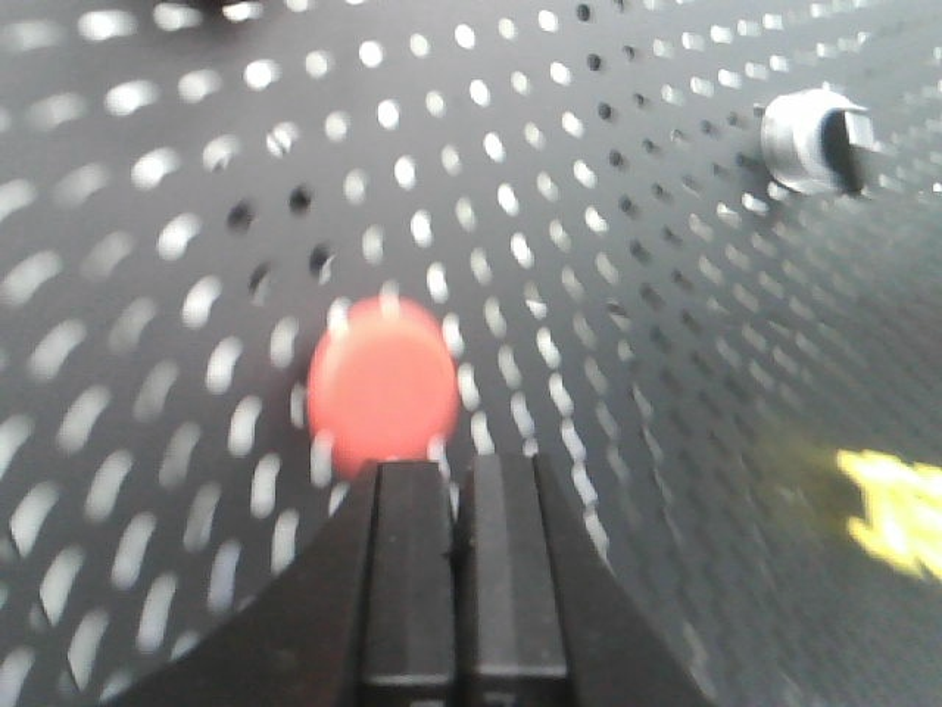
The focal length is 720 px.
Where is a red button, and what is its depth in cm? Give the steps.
Pixel: (380, 382)
Edges: (308, 403), (452, 362)
Apparent size = sqrt((452 - 308)**2 + (403 - 362)**2) = 150 px
Physical size ~ 3.7 cm
Distance = focal length * physical size / apparent size = 720 * 3.7 / 150 = 17.8 cm
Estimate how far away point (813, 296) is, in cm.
30.4
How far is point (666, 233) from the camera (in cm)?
25.6
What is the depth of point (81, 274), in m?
0.162
